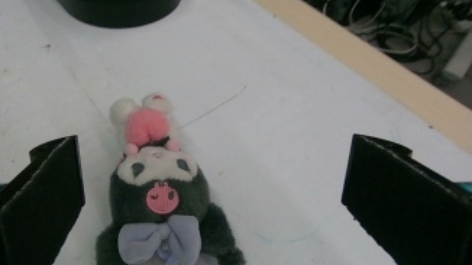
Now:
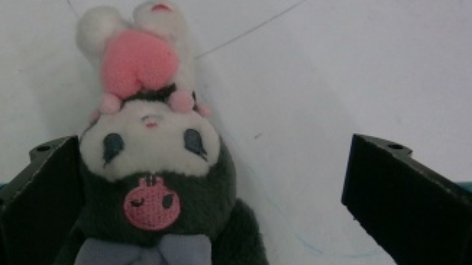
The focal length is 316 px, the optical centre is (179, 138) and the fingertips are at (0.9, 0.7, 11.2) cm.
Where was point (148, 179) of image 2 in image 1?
[159, 183]
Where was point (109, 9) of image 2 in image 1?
[128, 99]
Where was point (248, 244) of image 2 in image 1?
[220, 224]
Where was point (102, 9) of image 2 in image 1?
[124, 100]
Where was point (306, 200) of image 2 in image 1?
[256, 210]
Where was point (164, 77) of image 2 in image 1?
[163, 132]
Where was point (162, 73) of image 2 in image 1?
[162, 129]
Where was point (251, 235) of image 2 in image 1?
[222, 219]
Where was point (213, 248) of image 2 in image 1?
[199, 225]
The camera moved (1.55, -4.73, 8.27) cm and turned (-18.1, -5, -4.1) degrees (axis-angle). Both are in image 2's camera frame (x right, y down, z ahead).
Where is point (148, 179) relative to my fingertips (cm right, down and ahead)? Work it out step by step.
Same point in image 1: (159, 183)
Lens distortion: small
Corrected for the turn = (159, 183) rotated by (18.1, 5, 4.1) degrees = (187, 82)
Shift in y = 82 - 179 = -97 px
Pixels from centre = 82 - 138 = -56 px
Depth = (focal length * move down - pixels from centre * move ahead) / shift = (316 * (-4.73) - (-56) * 8.27) / (-97) = (-1494.68 - (-463.12)) / (-97) = -1031.56 / (-97) = 10.6 cm
Right of the camera = (x - centre x) * depth / focal length = (148 - 179) * 10.6 / 316 = -1.0 cm
Down from the camera = (y - centre y) * depth / focal length = (179 - 138) * 10.6 / 316 = 1.4 cm
From the fingertips = (right, down, depth) - fingertips = (-1.0, 1.4, 10.6) - (0.9, 0.7, 11.2) = (-1.9, 0.7, -0.6) cm
Would the fingertips close on that exact spot? yes
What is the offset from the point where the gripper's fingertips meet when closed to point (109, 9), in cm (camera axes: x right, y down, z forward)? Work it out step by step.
Same point in image 1: (128, 99)
Lens distortion: small
Corrected for the turn = (128, 99) rotated by (18.1, 5, 4.1) degrees = (160, -12)
Shift in x = 160 - 109 = 51 px
Pixels from centre = 160 - 179 = -19 px
Depth = (focal length * move right - pixels from centre * move ahead) / shift = (316 * 1.55 - (-19) * 8.27) / 51 = (489.8 - (-157.13)) / 51 = 646.93 / 51 = 12.7 cm
Right of the camera = (x - centre x) * depth / focal length = (109 - 179) * 12.7 / 316 = -2.8 cm
Down from the camera = (y - centre y) * depth / focal length = (9 - 138) * 12.7 / 316 = -5.2 cm
From the fingertips = (right, down, depth) - fingertips = (-2.8, -5.2, 12.7) - (0.9, 0.7, 11.2) = (-3.7, -5.9, 1.5) cm
Would the fingertips close on that exact spot? no
